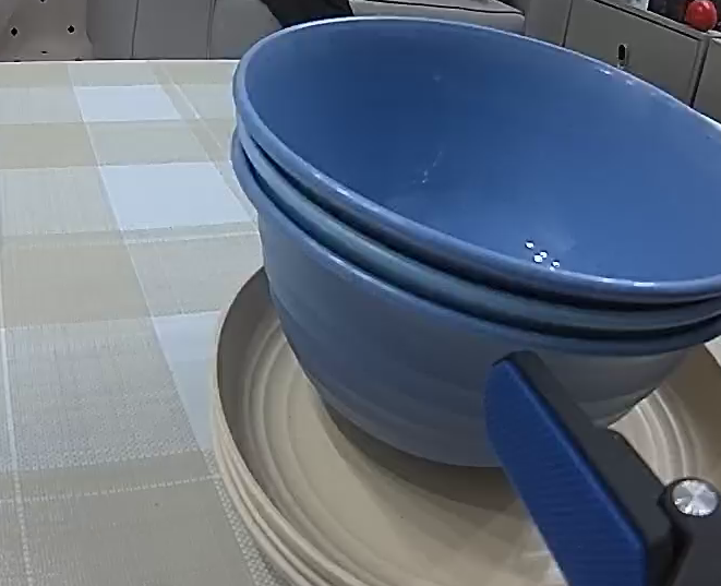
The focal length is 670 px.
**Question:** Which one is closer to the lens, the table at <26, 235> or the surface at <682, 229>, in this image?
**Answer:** the surface at <682, 229>

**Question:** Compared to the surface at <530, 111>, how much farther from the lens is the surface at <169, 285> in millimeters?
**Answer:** 54 millimeters

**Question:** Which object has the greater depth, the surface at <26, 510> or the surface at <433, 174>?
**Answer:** the surface at <433, 174>

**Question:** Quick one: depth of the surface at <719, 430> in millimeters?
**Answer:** 276 millimeters

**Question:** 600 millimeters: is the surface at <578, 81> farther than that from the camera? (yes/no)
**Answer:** no

